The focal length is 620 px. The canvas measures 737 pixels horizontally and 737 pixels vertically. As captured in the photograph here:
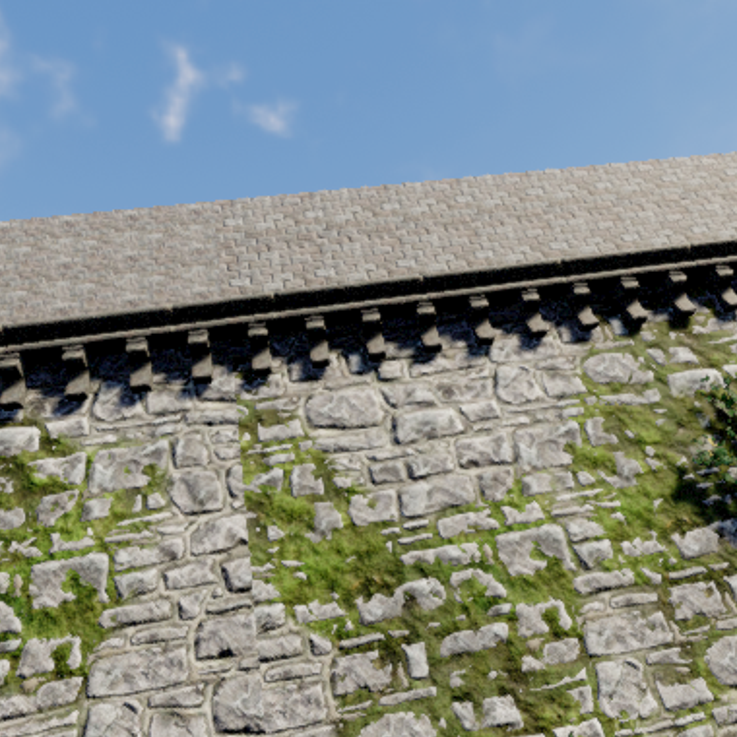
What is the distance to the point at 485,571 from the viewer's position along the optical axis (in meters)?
9.03

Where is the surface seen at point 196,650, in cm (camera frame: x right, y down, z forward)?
(-233, 386, 842)

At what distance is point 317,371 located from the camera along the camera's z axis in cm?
1089

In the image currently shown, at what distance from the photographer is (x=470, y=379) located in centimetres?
1085

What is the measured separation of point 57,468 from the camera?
9853mm

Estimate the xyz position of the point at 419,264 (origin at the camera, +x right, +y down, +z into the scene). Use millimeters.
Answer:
(980, -1910, 11600)

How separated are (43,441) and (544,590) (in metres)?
8.11

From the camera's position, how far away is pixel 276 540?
9.26 metres

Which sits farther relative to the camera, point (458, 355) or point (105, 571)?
point (458, 355)

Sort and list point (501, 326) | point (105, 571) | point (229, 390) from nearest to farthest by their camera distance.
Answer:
1. point (105, 571)
2. point (229, 390)
3. point (501, 326)

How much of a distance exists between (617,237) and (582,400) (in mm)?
3628

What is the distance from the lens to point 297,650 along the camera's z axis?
8.42m

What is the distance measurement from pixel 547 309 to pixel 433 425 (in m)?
3.42

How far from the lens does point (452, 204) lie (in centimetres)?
1247

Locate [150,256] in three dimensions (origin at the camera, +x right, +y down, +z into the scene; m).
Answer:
(-3.91, -1.99, 11.56)

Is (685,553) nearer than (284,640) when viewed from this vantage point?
No

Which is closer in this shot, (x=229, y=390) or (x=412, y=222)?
(x=229, y=390)

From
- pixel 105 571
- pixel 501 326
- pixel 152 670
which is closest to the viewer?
pixel 152 670

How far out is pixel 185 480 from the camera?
9.77 m

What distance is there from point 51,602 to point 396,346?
661cm

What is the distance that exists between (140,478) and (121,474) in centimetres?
31

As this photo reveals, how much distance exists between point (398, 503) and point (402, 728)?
3111 mm

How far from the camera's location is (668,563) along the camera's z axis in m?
9.11
